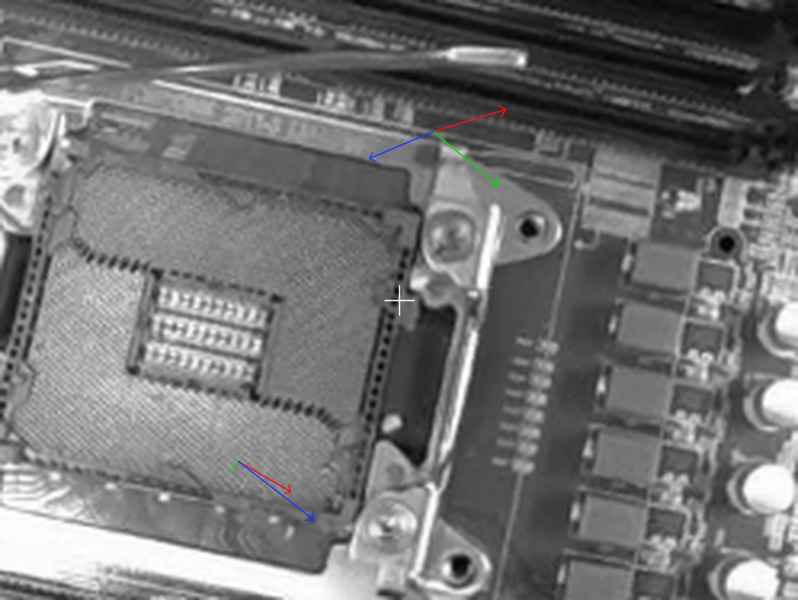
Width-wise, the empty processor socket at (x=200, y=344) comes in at 59 mm.
